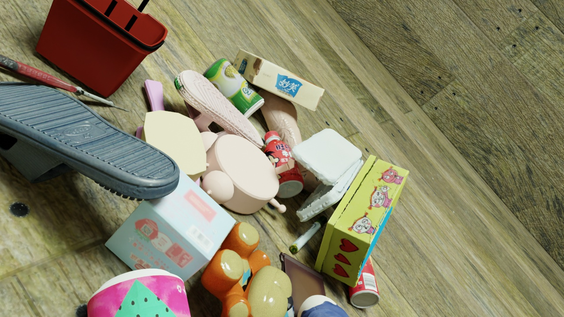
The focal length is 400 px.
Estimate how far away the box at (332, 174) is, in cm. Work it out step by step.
Opposite edges: (325, 128), (325, 210)
Actual size parallel to the image plane ≈ 15.1 cm
Size in pixels = 210 − 128 = 82 px
Depth = focal length × actual size / size in pixels = 400 × 15.1 / 82 = 73.7 cm
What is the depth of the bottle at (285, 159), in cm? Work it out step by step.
Opposite edges: (272, 130), (291, 197)
Actual size parallel to the image plane ≈ 13.3 cm
Size in pixels = √((291 − 272)² + (197 − 130)²) = 70 px
Depth = focal length × actual size / size in pixels = 400 × 13.3 / 70 = 76.0 cm
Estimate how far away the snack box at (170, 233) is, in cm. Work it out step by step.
Opposite edges: (202, 189), (130, 268)
Actual size parallel to the image plane ≈ 12.2 cm
Size in pixels = √((202 − 130)² + (268 − 189)²) = 107 px
Depth = focal length × actual size / size in pixels = 400 × 12.2 / 107 = 45.6 cm
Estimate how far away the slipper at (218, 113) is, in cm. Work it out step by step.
Opposite edges: (183, 71), (260, 148)
Actual size parallel to the image plane ≈ 19.3 cm
Size in pixels = √((260 − 183)² + (148 − 71)²) = 109 px
Depth = focal length × actual size / size in pixels = 400 × 19.3 / 109 = 70.8 cm
